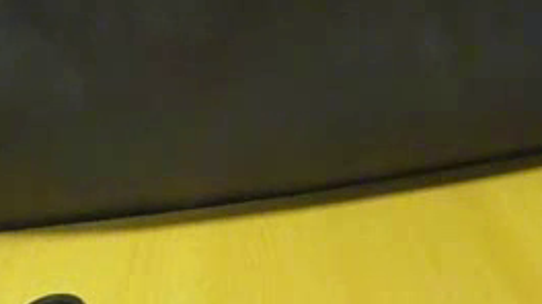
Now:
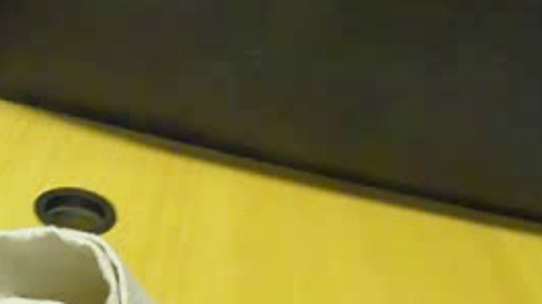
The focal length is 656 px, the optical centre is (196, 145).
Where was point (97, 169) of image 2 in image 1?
[69, 271]
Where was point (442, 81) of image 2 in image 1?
[348, 71]
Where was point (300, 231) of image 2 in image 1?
[278, 262]
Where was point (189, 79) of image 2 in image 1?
[119, 161]
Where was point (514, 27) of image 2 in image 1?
out of view
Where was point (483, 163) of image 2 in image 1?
[441, 127]
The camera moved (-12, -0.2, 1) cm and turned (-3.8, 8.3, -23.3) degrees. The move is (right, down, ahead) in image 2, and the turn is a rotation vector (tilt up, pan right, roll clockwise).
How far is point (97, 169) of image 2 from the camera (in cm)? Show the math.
In image 1: (69, 271)
Lens distortion: too large to triangulate
Depth ~ 48.1 cm
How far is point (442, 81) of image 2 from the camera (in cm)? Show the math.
In image 1: (348, 71)
Lens distortion: too large to triangulate
Depth ~ 47.1 cm
